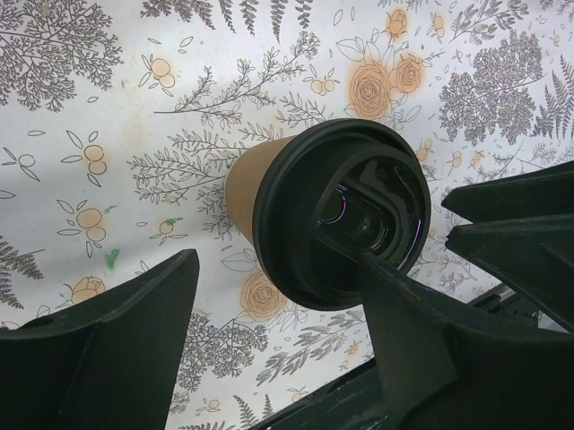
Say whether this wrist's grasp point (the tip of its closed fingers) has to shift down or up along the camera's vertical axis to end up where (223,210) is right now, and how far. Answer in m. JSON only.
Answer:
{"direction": "up", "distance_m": 0.023}

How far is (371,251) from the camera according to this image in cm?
15.6

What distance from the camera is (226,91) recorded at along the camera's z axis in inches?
8.62

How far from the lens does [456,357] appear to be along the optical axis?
0.07 m

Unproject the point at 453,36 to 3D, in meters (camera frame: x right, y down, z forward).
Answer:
(0.147, -0.155, 0.295)

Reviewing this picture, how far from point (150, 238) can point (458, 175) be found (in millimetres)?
281

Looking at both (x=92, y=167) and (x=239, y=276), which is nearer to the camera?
(x=92, y=167)

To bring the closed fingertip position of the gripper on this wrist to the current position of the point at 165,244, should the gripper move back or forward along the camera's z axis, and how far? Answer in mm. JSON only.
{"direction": "forward", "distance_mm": 71}

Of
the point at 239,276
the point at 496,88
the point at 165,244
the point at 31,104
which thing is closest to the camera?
the point at 31,104

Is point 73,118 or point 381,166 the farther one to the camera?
point 73,118

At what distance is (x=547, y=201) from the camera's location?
0.559 ft

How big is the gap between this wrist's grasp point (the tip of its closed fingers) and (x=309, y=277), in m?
0.02

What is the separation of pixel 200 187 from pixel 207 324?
3.78 inches

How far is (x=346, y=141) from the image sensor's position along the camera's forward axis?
147 millimetres

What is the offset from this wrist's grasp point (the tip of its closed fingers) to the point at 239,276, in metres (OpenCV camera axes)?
(-0.028, 0.023, 0.099)

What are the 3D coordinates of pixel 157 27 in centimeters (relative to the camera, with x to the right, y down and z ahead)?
(-6.9, -10.7, 19.5)

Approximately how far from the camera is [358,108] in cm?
26.6

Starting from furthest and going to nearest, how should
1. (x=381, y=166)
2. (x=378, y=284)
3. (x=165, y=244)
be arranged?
(x=165, y=244), (x=381, y=166), (x=378, y=284)

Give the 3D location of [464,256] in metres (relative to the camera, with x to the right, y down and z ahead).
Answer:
(0.087, 0.018, 0.164)

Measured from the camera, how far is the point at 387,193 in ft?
0.50

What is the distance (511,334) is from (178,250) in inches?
7.63

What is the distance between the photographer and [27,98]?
6.90 inches

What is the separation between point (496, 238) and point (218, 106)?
0.17m

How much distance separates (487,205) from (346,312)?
157 mm

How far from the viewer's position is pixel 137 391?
9.0 cm

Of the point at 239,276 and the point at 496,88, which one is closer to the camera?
the point at 239,276

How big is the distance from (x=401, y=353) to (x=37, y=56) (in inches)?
8.25
